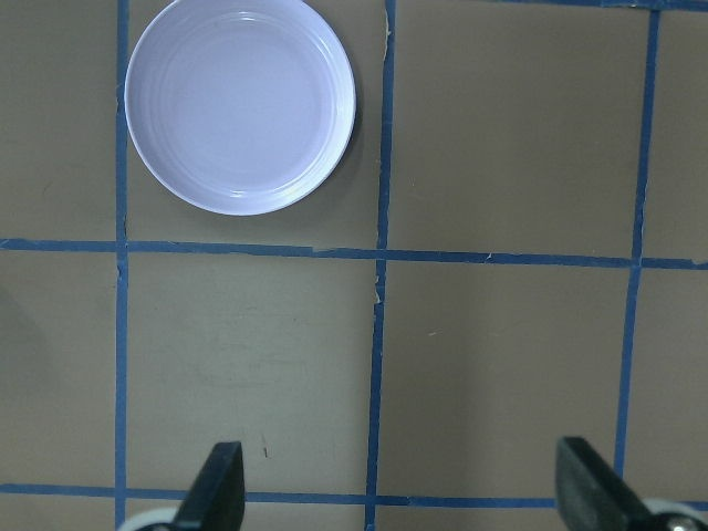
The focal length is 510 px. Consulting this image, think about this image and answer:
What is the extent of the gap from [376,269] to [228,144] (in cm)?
17.9

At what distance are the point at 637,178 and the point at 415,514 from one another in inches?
15.23

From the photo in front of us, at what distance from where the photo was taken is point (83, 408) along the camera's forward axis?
490 mm

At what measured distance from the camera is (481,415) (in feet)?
1.629

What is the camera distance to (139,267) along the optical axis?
480mm

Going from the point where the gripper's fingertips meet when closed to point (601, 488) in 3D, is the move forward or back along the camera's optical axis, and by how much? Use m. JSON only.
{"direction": "back", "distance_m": 0.040}

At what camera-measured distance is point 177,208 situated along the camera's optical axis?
0.477m

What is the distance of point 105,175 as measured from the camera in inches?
18.66

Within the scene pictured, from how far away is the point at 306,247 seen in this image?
48.2cm

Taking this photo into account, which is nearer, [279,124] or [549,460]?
[279,124]

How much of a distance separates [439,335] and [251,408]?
193 mm

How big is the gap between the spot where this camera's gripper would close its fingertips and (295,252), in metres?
0.337

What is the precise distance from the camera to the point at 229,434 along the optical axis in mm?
494

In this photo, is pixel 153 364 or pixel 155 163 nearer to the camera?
pixel 155 163

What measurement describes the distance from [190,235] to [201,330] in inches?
3.56

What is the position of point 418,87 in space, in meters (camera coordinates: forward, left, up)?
(0.474, -0.057, 0.166)

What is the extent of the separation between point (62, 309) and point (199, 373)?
0.142 metres

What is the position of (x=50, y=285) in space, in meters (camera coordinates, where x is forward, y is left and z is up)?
(0.480, 0.288, -0.017)

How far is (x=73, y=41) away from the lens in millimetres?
466

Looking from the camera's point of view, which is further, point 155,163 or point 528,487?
point 528,487

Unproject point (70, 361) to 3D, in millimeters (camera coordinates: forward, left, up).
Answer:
(486, 272, -89)

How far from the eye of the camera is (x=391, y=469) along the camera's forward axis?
0.499 meters

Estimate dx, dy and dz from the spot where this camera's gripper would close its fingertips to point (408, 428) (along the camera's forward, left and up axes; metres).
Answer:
(0.336, -0.038, -0.098)

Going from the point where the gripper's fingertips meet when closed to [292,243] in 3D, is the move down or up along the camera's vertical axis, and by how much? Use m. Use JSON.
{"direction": "up", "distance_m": 0.080}

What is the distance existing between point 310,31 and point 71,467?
18.44 inches
